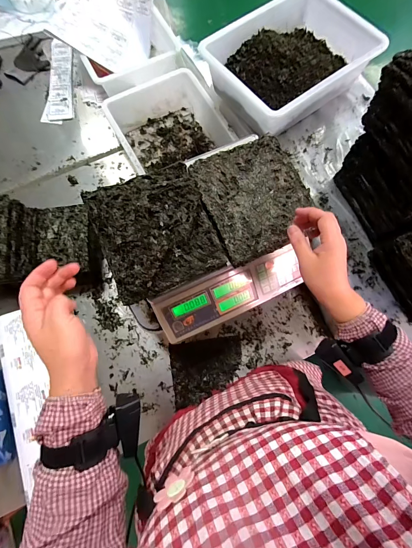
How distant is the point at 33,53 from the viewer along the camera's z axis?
95.9 cm

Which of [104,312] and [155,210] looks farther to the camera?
[104,312]

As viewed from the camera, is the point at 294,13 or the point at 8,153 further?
the point at 8,153

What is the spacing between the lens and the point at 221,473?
24.8 cm

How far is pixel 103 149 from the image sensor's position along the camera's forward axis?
875mm

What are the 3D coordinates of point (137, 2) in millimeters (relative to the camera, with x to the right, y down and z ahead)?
(-214, -851, 881)

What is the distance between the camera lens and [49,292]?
36.3 centimetres

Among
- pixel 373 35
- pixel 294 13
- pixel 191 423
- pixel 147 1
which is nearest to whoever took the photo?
pixel 191 423

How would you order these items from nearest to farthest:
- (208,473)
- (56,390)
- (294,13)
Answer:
(208,473) < (56,390) < (294,13)

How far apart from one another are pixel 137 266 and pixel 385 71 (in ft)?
1.624

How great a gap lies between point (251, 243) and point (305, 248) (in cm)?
10.2

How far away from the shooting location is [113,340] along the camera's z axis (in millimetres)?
717

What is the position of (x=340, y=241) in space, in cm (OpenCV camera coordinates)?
(18.6, -4.6, 38.3)

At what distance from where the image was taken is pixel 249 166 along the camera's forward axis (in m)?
0.503

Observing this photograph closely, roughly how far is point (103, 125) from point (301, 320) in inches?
33.09

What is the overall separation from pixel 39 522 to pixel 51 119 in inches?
39.94

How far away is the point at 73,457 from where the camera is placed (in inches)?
11.92

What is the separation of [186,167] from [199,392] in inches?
19.95

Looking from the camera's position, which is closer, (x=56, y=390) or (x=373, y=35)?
(x=56, y=390)

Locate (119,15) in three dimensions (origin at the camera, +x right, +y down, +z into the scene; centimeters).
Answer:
(-27.3, -82.3, 89.6)

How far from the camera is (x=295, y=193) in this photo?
1.604 ft

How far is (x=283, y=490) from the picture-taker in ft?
0.727

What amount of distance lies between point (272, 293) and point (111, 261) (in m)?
0.313
